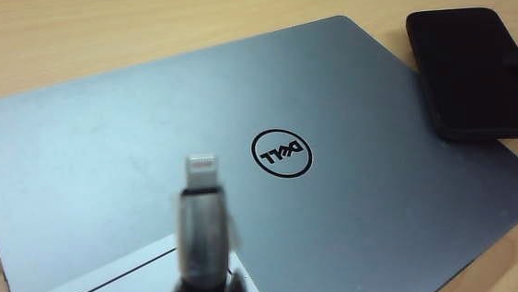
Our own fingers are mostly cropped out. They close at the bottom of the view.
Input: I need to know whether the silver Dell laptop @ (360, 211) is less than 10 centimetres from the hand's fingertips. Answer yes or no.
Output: no
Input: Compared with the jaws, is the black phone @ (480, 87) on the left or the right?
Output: right
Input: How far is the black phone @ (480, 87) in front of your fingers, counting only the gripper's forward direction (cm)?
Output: 24.2
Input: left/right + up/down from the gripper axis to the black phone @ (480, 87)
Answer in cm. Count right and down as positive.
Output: (18.8, 5.9)
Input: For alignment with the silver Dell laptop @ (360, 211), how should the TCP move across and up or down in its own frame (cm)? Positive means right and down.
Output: (7.2, 8.9)
